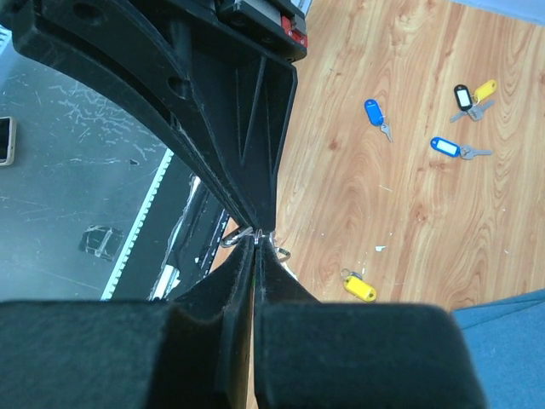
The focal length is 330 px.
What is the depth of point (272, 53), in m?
0.142
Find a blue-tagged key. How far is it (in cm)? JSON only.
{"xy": [441, 145], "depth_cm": 52.9}
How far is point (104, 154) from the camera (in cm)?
51.8
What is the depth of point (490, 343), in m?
0.447
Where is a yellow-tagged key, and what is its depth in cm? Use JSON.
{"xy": [489, 87], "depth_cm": 55.0}
